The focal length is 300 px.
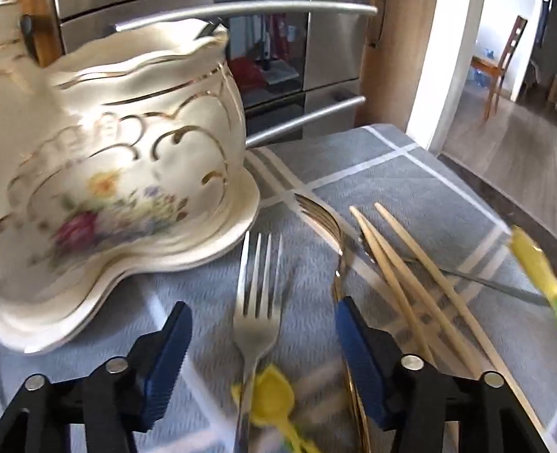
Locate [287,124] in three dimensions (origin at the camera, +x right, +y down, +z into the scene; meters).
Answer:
(0.017, -0.172, 0.484)

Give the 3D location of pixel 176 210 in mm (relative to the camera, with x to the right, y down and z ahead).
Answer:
(-41, -6, 114)

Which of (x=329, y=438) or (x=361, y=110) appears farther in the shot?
(x=361, y=110)

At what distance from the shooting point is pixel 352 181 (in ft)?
0.730

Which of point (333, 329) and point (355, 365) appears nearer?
point (355, 365)

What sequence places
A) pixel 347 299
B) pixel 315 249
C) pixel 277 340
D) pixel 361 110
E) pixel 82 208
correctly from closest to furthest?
pixel 82 208, pixel 347 299, pixel 277 340, pixel 315 249, pixel 361 110

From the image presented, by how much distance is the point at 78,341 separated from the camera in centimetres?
12.3

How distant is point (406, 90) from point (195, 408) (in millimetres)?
1026

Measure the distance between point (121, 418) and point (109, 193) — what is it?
0.246 ft

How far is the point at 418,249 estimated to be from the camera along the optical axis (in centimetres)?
17.3

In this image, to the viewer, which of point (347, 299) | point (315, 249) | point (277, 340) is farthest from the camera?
point (315, 249)

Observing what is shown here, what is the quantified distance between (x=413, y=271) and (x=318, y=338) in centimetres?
7.4

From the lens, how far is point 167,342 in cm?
8.6

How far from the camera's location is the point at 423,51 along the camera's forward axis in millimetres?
786

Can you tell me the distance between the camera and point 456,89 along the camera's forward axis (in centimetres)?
90.7

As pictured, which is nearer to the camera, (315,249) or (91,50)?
(91,50)

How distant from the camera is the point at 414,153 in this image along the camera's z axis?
0.849 feet

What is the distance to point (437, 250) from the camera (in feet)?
0.593

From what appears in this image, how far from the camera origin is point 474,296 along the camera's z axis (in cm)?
15.6

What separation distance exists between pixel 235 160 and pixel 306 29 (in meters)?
0.450

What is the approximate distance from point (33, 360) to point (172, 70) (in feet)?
0.533

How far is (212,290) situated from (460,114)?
2126mm

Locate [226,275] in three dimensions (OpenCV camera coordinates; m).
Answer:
(-0.029, 0.027, 0.161)
